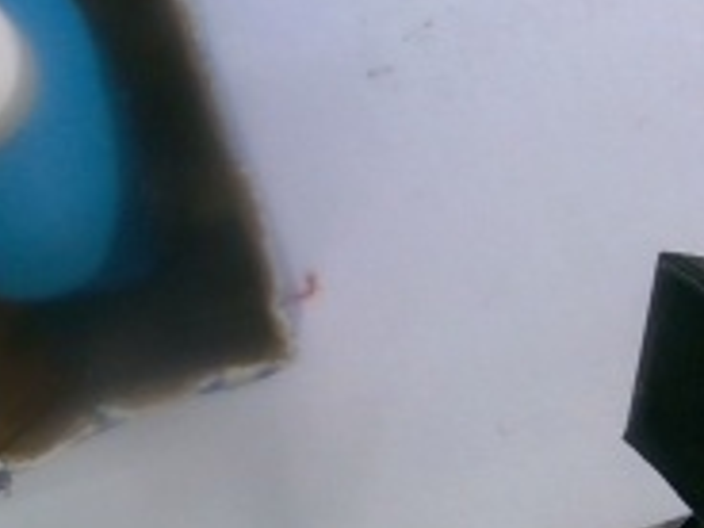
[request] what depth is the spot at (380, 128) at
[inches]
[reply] I'd say 14.1 in.
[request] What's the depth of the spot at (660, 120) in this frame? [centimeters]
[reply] The camera is 36.7 cm from the spot at (660, 120).
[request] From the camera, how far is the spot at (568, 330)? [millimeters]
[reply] 367 mm from the camera.
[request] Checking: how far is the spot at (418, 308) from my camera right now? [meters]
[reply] Roughly 0.361 m from the viewpoint.
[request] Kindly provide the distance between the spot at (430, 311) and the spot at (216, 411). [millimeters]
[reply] About 101 mm.
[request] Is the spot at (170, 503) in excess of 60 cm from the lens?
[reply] No.
